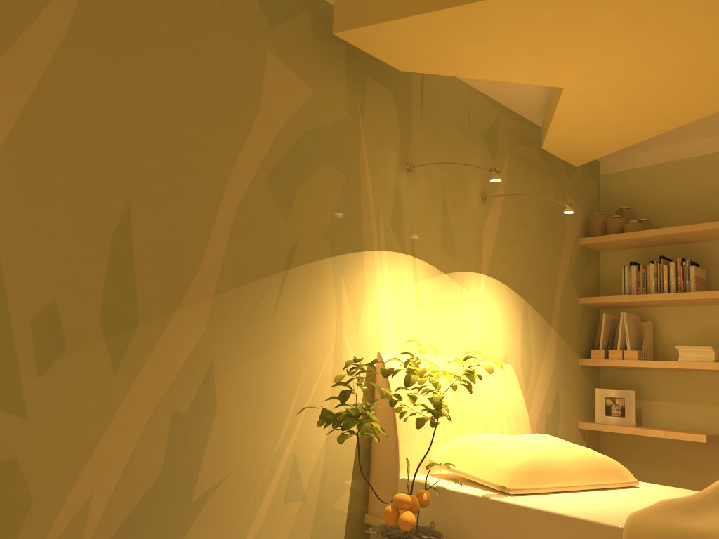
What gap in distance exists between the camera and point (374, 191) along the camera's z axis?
9.40 ft

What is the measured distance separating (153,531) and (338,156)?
163 centimetres

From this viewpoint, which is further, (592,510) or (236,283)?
(236,283)

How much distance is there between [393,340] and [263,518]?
0.96 metres

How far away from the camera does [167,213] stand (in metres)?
2.16

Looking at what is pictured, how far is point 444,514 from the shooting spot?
2.33 metres

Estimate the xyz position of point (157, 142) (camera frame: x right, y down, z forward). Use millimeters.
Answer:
(-697, -440, 2150)

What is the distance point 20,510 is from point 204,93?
1.49 m

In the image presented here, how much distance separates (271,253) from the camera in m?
2.44

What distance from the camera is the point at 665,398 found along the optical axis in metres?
3.90

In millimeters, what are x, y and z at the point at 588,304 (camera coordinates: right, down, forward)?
(1516, 235, 4130)

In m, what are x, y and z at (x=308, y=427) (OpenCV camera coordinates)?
(-0.20, 0.63, 2.50)

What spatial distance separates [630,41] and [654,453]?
261 centimetres

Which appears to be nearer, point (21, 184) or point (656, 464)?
point (21, 184)

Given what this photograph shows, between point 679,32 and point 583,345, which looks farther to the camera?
point 583,345

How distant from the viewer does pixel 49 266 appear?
1.88 meters

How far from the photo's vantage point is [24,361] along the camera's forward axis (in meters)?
1.81

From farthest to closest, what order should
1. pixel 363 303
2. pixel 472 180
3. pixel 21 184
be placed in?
pixel 472 180
pixel 363 303
pixel 21 184

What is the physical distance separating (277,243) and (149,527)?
1.10 meters

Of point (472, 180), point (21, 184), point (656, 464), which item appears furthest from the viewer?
point (656, 464)

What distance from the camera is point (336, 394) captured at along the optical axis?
2.61 meters

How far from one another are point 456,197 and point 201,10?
1582 mm

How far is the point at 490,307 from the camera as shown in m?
3.41
